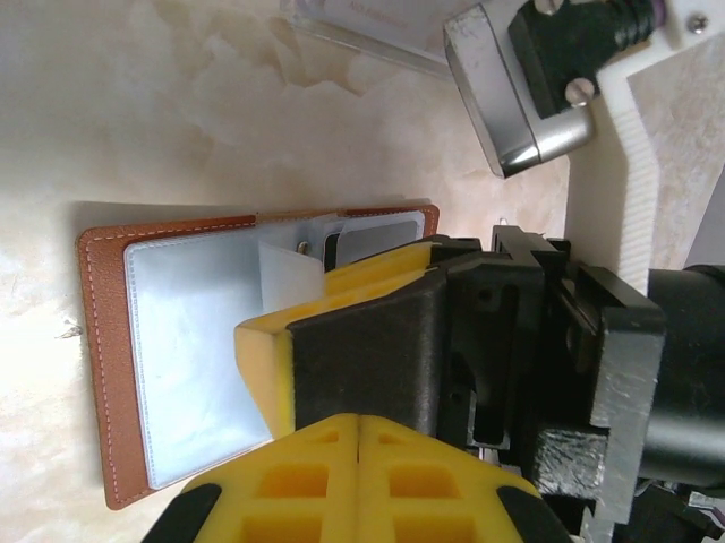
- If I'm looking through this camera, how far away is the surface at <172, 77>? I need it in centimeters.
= 13.5
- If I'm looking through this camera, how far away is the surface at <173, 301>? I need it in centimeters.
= 15.8
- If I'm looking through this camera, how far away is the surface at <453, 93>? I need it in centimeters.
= 21.1
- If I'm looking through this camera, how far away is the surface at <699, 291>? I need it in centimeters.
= 10.7
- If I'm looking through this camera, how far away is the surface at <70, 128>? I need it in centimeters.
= 12.3
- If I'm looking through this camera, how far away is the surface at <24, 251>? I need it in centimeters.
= 12.5
